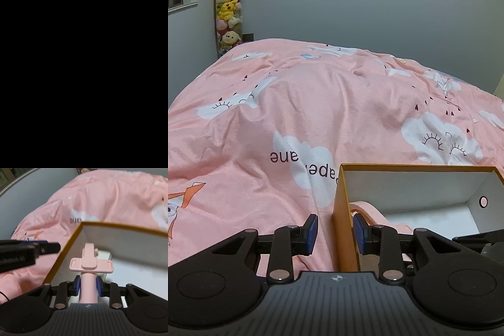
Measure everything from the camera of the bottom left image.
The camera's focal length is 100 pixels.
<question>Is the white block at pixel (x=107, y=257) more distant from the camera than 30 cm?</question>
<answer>no</answer>
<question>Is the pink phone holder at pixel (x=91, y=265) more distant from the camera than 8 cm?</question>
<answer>yes</answer>
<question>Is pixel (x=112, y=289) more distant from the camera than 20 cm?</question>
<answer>no</answer>
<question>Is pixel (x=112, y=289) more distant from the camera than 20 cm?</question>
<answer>no</answer>
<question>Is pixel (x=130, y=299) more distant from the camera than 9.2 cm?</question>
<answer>no</answer>
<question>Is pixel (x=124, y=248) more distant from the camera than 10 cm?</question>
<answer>yes</answer>
